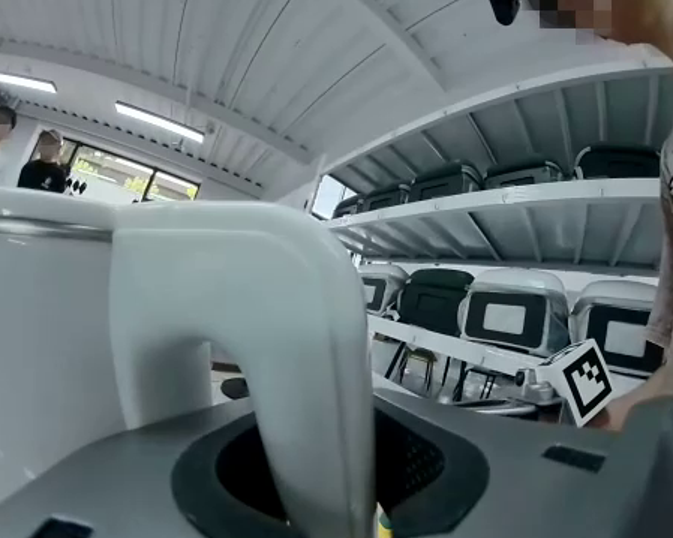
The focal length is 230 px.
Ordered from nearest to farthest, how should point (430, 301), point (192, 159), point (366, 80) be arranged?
point (430, 301) → point (366, 80) → point (192, 159)

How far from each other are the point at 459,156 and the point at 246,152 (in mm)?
3209

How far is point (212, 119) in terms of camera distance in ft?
7.072

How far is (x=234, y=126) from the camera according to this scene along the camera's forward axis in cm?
227.3

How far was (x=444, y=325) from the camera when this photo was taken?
75.3 centimetres

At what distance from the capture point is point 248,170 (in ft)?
12.261

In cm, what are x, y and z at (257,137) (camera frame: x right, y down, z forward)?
(-95.4, -162.5, 245.3)

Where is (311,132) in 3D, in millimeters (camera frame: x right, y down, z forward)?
(-292, -1655, 2494)

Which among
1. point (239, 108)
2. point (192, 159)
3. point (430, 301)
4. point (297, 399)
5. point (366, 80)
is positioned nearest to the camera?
point (297, 399)

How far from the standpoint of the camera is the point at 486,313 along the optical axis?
0.623 m

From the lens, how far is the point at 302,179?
10.359ft

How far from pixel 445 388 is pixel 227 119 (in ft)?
14.339

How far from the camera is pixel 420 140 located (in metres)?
0.961

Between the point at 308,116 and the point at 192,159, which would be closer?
the point at 308,116

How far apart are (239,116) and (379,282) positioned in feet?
8.713

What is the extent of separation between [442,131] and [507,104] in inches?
11.67

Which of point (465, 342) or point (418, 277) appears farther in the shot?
point (418, 277)

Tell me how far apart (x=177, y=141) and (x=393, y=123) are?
136.12 inches

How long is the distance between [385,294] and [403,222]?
0.319 meters

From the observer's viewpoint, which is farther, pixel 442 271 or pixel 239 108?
pixel 239 108

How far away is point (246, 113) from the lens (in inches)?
90.02

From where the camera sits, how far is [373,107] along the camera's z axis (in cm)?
190.1

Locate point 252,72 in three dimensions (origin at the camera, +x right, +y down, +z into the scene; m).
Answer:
(-0.774, -1.893, 1.689)
